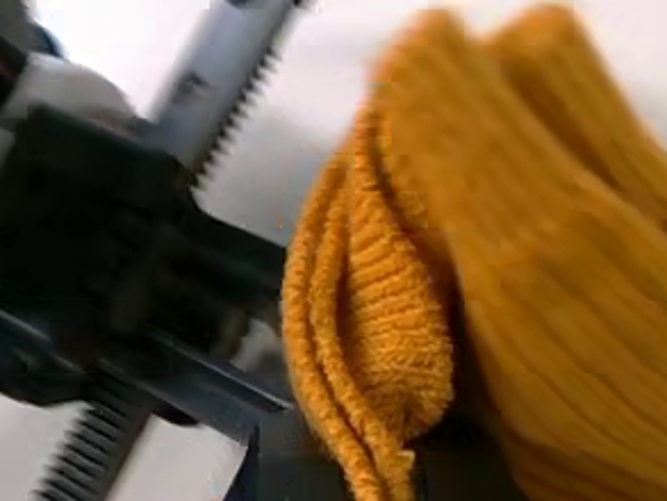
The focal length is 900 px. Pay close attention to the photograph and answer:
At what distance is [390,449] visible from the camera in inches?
2.82

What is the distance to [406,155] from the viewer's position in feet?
0.246

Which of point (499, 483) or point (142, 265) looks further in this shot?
point (142, 265)

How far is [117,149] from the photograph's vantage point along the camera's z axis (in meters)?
0.126

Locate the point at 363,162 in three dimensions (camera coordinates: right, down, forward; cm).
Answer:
(0.2, -0.7, 7.8)

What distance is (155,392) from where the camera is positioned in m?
0.138

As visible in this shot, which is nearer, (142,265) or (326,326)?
(326,326)

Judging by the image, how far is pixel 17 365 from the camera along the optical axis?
13.1cm

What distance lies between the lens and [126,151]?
0.414ft

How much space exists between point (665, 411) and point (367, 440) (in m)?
0.025

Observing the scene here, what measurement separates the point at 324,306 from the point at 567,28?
3.1 cm

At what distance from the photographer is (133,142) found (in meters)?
0.127

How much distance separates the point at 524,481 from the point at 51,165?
80mm

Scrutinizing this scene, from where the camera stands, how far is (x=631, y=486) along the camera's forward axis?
0.077 meters

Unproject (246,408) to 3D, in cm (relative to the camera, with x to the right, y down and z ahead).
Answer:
(-1.3, 2.4, 13.5)

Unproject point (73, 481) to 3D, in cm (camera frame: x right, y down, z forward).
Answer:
(-4.6, 4.1, 15.2)

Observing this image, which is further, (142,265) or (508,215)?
(142,265)

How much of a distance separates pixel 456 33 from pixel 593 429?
0.035 metres

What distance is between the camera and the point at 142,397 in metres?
0.148
